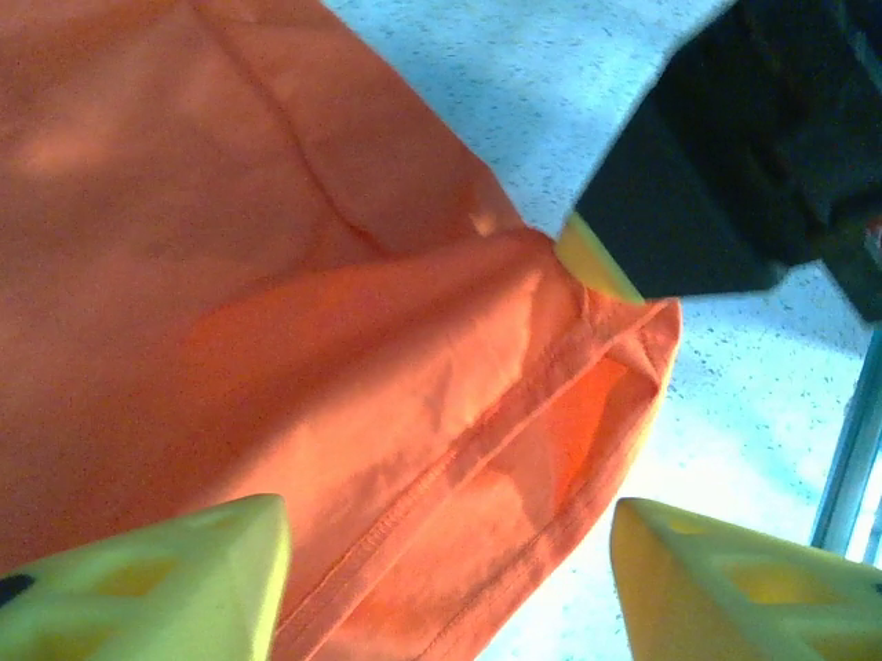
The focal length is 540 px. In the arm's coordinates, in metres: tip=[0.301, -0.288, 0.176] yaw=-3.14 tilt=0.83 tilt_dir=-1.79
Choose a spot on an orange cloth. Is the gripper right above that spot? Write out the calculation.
Orange cloth: at (273, 288)
Where the gripper would land: (367, 519)
Error right in the image ≈ -0.051 m
Error up in the image ≈ 0.104 m
Image right, in the arm's axes = (cos(yaw), sin(yaw)) = (cos(-3.14), sin(-3.14)) = (-1.000, -0.002)
Image up, in the arm's axes = (-sin(yaw), cos(yaw)) = (0.002, -1.000)
Move = error right * image right + error up * image up = -0.051 * (-1.000, -0.002) + 0.104 * (0.002, -1.000) = (0.051, -0.104) m
New position = tip + move = (0.301, -0.288) + (0.051, -0.104) = (0.352, -0.392) m
Distance to move = sqrt(0.051^2 + (-0.104)^2) = 0.116 m
Lined up (within 0.02 m)? 0.116 >= 0.02, so no
